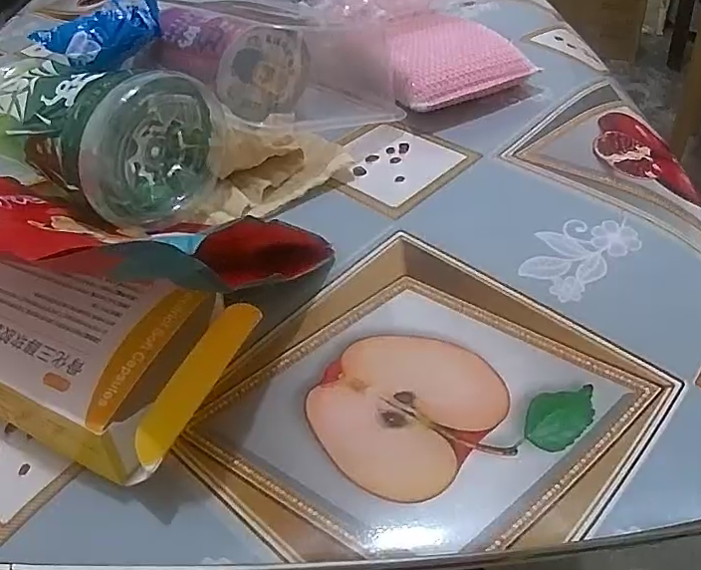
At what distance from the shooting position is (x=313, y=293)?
0.243 metres

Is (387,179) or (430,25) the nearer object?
(387,179)

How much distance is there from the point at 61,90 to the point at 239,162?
0.313 ft

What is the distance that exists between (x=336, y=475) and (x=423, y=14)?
0.296 meters

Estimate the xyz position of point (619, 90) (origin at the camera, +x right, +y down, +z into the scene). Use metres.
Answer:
(0.172, -0.135, 0.363)

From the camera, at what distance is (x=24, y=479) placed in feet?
0.629

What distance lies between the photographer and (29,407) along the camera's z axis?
0.589ft

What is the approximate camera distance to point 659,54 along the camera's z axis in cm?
145.5

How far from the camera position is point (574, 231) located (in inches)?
10.06

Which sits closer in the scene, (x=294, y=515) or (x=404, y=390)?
(x=294, y=515)

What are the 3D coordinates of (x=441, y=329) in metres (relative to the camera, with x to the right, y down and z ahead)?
(0.034, 0.016, 0.225)

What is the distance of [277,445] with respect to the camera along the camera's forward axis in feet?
0.641

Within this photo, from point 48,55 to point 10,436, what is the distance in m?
0.219

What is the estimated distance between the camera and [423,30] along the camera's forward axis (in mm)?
343

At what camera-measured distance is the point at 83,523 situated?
0.178 meters

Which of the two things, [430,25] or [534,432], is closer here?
[534,432]

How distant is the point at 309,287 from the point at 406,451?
0.084m
